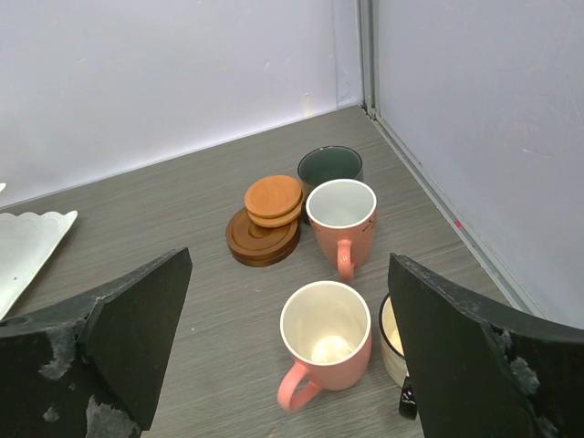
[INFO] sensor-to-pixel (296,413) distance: 36.6 cm
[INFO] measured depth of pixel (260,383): 39.4 cm
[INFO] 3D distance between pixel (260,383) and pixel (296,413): 5.2 cm
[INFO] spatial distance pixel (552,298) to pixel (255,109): 60.5 cm
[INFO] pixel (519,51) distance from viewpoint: 35.3 cm
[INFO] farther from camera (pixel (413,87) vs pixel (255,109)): pixel (255,109)
